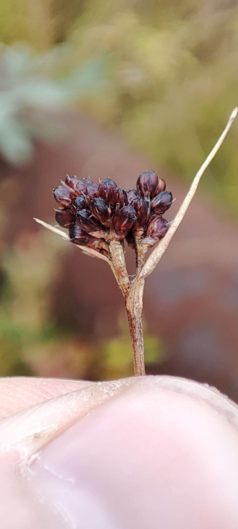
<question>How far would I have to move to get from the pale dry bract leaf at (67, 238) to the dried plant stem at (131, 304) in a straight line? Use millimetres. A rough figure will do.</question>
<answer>Approx. 8 millimeters</answer>
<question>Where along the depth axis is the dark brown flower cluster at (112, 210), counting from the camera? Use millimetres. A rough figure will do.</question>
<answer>Approx. 45 millimeters</answer>
